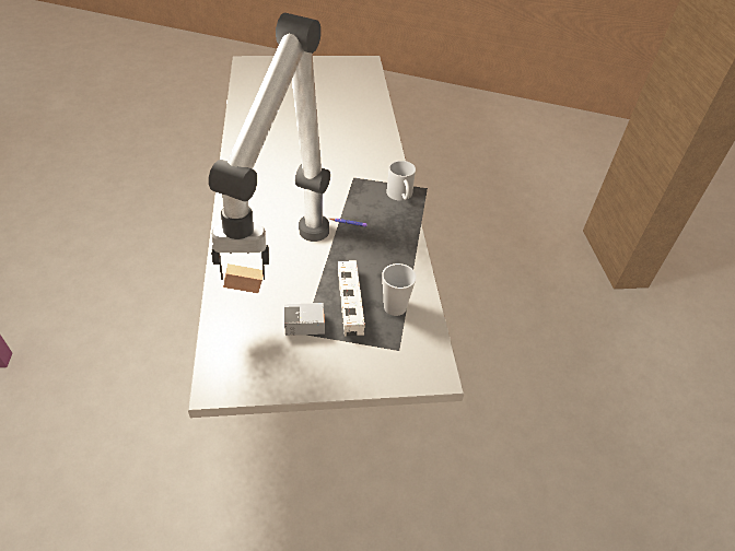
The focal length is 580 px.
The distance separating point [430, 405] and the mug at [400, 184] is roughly 94 centimeters.
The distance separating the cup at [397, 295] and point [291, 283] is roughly 28 centimeters.
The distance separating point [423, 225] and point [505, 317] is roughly 65 centimeters.
